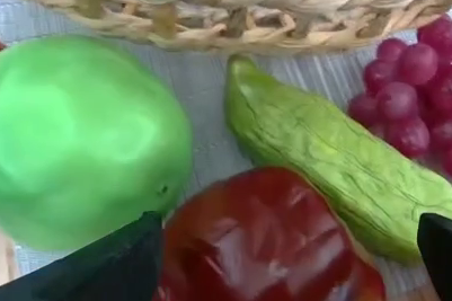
finger-to-green pod at [338, 156] gap (m): 0.05
the dark red fruit at [259, 253] L/R of the gripper: left
the green apple at [68, 138] target offset from the fingertips (m): 0.07 left, 0.02 up, 0.01 forward
